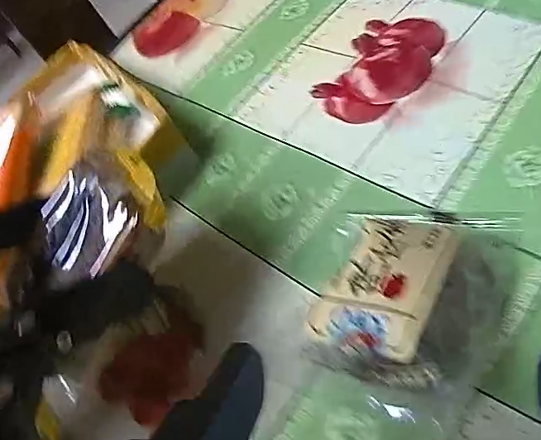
### Which has the larger depth value, pixel (383, 338) or pixel (93, 199)?
pixel (93, 199)

### From the camera's point of view, is pixel (194, 50) more than 26 centimetres away?
Yes.

### Tell me the depth offset from pixel (181, 425) to pixel (29, 75). (Unit: centimetres)
228.3

### In this picture, how far from the camera is pixel (119, 88)? (Unit: centimetres)
31.7

### Estimate, in the real 3D scene, the distance from pixel (119, 88) to pixel (93, 199). (Unit: centimetres)
16.4

### In this picture, how far from the camera is pixel (6, 420)? (Unit: centimetres)
10.5

### Estimate the distance that separates pixel (29, 75) and pixel (6, 420). (Unit: centimetres)
269.0

